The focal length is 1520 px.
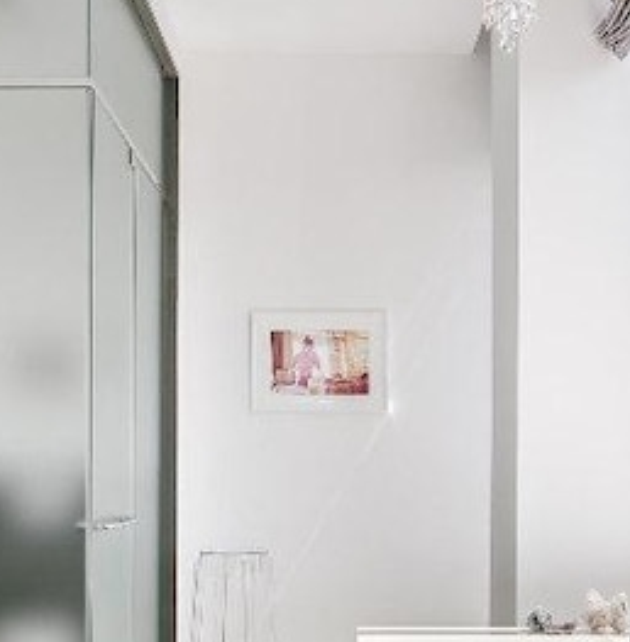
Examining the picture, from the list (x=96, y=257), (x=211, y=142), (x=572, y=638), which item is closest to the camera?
(x=572, y=638)

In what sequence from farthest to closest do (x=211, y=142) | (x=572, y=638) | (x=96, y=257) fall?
1. (x=211, y=142)
2. (x=96, y=257)
3. (x=572, y=638)

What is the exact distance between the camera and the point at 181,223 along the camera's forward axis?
21.2ft

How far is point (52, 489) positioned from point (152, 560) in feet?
5.08

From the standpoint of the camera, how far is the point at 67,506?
4291 millimetres

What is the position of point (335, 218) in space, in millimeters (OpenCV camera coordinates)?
(89, -438, 6496)

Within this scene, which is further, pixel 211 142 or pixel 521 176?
pixel 211 142

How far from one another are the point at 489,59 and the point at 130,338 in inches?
83.2

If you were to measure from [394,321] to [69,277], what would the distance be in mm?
2385

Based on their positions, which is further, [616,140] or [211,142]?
[211,142]

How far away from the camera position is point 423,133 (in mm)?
6497

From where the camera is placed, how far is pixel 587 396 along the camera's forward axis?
13.9ft

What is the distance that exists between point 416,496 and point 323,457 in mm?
422

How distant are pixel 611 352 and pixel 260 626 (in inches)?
103

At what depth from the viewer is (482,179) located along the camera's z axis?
649 centimetres

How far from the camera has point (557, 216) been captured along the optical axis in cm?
427

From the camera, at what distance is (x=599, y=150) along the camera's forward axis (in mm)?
4248

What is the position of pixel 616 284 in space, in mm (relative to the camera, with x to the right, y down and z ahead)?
(840, -102, 4235)

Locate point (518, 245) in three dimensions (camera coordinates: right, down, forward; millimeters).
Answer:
(570, -212, 4253)

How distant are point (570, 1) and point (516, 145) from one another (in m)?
0.43

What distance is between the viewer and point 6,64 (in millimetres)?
4249

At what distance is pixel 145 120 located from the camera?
222 inches

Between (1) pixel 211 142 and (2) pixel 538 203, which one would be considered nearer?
(2) pixel 538 203
